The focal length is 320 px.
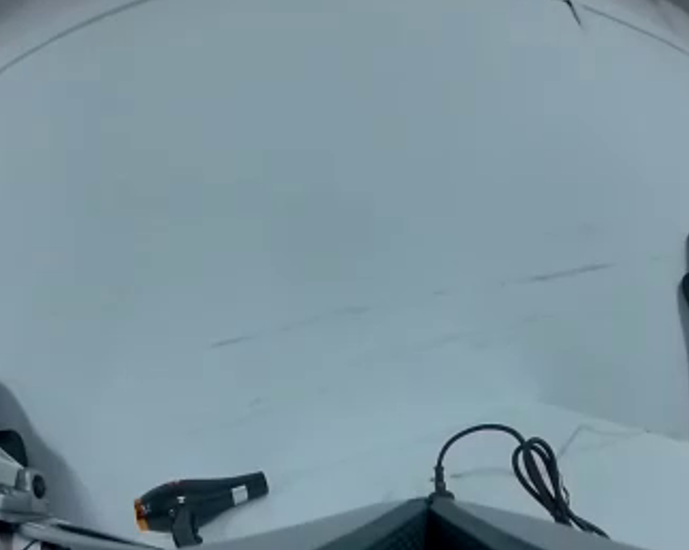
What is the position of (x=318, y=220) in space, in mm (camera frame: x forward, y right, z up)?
(716, -55, 115)

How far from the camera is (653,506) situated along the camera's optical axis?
180 millimetres

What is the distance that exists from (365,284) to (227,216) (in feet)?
1.08

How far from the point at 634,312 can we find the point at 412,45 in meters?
0.99

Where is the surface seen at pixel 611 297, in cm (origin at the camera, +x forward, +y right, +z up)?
(69.0, 72.0, -3.1)

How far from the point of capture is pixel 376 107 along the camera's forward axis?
30.57 inches

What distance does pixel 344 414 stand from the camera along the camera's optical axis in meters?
0.64

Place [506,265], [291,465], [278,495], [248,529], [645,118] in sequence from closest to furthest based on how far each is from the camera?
[248,529]
[278,495]
[291,465]
[506,265]
[645,118]

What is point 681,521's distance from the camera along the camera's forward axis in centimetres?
14.0

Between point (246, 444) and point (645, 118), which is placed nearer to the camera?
point (246, 444)

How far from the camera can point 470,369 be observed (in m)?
0.65

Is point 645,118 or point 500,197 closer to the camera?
point 500,197

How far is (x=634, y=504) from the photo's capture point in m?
0.20

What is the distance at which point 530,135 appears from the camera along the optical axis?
2.555ft

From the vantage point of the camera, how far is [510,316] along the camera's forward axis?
26.67 inches

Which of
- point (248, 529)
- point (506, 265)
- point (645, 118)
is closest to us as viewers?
point (248, 529)

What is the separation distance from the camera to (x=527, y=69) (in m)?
0.83

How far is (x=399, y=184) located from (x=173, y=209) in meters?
0.50

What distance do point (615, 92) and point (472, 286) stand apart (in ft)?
3.13

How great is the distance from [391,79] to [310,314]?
61.7cm

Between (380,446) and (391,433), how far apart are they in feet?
0.12

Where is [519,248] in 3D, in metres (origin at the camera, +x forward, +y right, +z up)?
(0.712, 0.415, 0.079)

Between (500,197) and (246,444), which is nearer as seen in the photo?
(246,444)
